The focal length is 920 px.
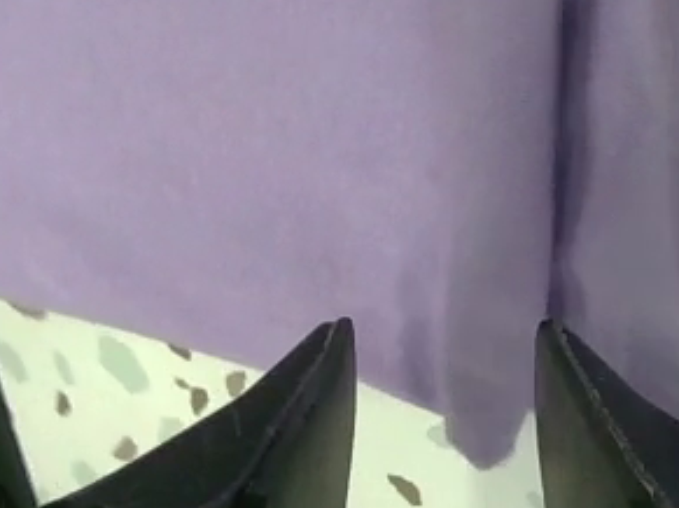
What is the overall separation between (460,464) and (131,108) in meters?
0.11

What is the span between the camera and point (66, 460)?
1.040 feet

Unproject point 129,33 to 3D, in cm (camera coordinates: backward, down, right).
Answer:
(-19.5, -4.6, -4.3)

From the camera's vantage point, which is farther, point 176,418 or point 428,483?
point 176,418

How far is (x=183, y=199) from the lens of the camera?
0.20 meters

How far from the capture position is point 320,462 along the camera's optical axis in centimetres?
11.5

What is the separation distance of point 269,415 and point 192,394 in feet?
0.54

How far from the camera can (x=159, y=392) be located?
273 millimetres

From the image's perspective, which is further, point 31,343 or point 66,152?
point 31,343

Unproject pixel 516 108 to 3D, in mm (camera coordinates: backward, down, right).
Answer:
(-146, -24, 29)

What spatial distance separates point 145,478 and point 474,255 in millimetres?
86

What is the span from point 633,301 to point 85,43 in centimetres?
12.6

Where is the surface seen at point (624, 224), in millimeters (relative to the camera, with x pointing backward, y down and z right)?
(-150, -5, 48)

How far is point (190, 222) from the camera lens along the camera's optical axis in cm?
20.4

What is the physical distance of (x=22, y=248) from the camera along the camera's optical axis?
238 millimetres

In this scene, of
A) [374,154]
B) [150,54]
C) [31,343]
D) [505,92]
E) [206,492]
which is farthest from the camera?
[31,343]

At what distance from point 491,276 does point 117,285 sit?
0.10 metres

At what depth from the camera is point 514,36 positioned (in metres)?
0.14

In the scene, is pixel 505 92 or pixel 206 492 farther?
pixel 505 92

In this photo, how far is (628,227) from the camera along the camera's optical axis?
149 millimetres

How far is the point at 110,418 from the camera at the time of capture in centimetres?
29.3

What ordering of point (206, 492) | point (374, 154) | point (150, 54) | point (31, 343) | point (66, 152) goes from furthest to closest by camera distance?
point (31, 343), point (66, 152), point (150, 54), point (374, 154), point (206, 492)

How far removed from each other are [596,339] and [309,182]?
64 millimetres
